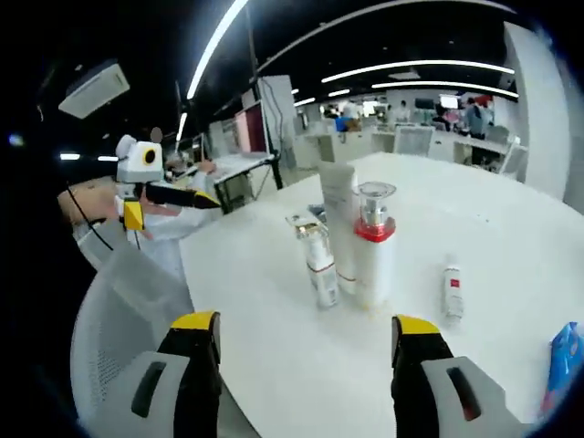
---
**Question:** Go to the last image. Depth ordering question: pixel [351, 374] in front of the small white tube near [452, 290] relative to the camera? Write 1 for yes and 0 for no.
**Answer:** 1

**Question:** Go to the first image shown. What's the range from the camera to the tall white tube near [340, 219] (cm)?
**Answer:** 21.8

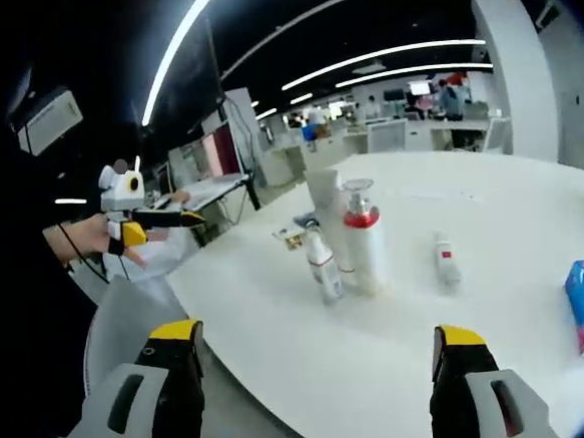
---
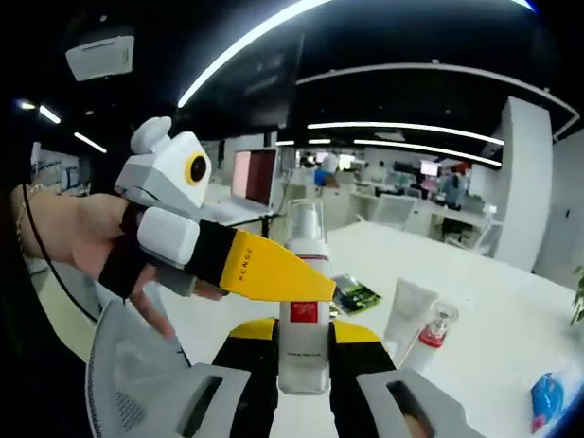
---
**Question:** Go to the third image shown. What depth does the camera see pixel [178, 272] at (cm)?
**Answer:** 10.6

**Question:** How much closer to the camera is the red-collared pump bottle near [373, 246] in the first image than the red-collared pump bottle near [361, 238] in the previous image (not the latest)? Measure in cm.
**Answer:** 6.0

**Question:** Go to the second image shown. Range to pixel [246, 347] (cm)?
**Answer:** 27.0

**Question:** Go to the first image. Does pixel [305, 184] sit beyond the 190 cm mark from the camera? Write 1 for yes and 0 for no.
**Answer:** 0

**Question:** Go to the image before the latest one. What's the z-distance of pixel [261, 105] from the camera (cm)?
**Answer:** 524.0

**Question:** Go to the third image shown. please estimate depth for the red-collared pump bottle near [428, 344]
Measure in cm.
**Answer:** 17.3

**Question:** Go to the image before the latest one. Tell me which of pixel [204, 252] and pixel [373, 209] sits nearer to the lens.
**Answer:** pixel [373, 209]

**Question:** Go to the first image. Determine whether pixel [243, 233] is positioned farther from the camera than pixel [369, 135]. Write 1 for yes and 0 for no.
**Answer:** 0

